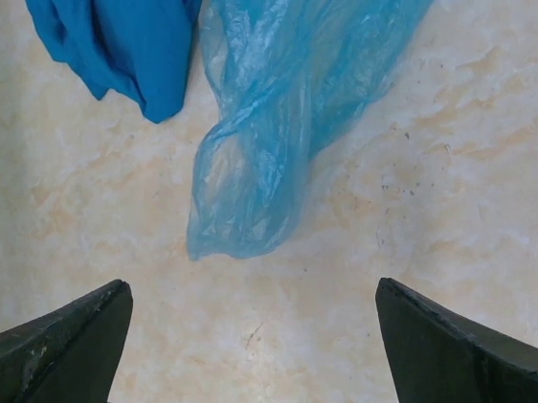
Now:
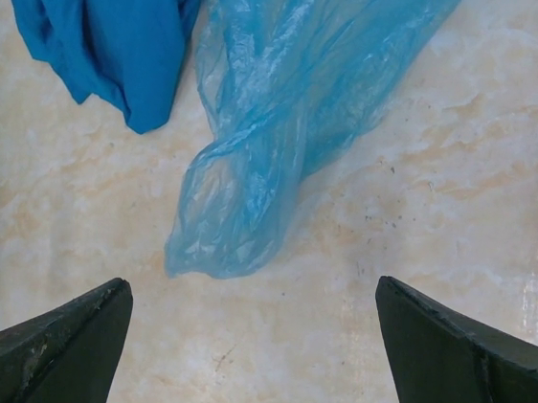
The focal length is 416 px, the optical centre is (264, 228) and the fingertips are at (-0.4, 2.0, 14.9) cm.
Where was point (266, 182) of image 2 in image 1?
[275, 158]
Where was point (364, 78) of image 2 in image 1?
[370, 43]
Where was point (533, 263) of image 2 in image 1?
out of view
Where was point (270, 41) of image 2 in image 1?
[261, 14]
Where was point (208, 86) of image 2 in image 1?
[213, 68]
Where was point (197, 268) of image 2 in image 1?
[217, 249]
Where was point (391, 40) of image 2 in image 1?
[393, 0]
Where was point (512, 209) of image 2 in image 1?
[537, 165]
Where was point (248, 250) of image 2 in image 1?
[264, 228]
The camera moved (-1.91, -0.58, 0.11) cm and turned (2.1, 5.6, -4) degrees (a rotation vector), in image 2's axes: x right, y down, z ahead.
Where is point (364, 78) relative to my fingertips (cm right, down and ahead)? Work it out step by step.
In image 1: (370, 43)
Lens distortion: small
With the camera's turn undone = (370, 43) rotated by (-2.1, -5.6, 4) degrees = (338, 71)
Disparity in x = 338 - 364 = -26 px
Pixels from centre = 338 - 264 = 74 px
Depth = (focal length × move right - pixels from centre × move ahead) / disparity = (416 × (-1.91) - 74 × 0.11) / (-26) = (-794.56 - 8.14) / (-26) = -802.7 / (-26) = 30.9 cm
Right of the camera = (x - centre x) × depth / focal length = (364 - 264) × 30.9 / 416 = 7.4 cm
Down from the camera = (y - centre y) × depth / focal length = (78 - 228) × 30.9 / 416 = -11.1 cm
Offset = (right, down, depth) - fingertips = (7.4, -11.1, 30.9) - (-0.4, 2.0, 14.9) = (7.8, -13.1, 16.0) cm
Would closing now pinch that exact spot? no
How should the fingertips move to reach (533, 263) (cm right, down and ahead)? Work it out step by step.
In image 1: out of view, so can't triangulate
Estimated depth ≈ 28.0 cm
Right of the camera ≈ 18.4 cm
Down from the camera ≈ 2.4 cm
Offset = (right, down, depth) - fingertips = (18.4, 2.4, 28.0) - (-0.4, 2.0, 14.9) = (18.8, 0.4, 13.1) cm
Would closing now pinch that exact spot? no
